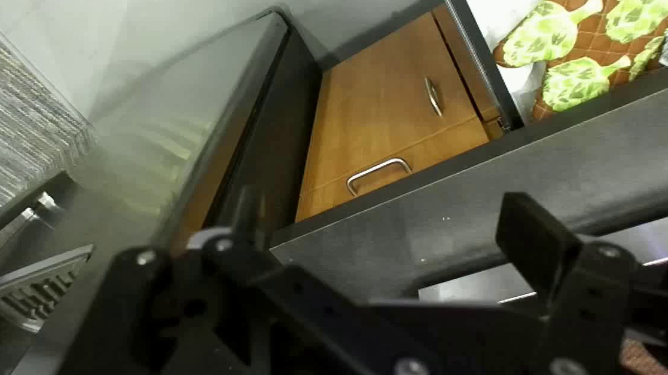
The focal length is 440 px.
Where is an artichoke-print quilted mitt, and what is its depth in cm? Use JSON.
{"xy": [541, 41], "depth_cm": 52.4}
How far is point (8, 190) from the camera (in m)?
1.85
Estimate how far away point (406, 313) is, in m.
0.09
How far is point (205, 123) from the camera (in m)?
0.74
